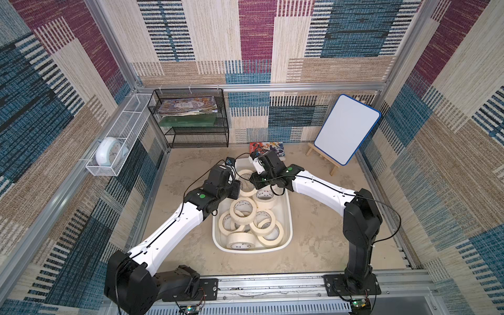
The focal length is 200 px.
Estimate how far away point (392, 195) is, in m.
0.973
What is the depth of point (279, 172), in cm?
69.2
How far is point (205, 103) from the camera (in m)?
0.905
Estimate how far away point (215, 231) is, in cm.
80.9
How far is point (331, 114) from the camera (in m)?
1.019
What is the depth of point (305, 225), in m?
0.905
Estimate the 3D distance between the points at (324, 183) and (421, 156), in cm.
52.9
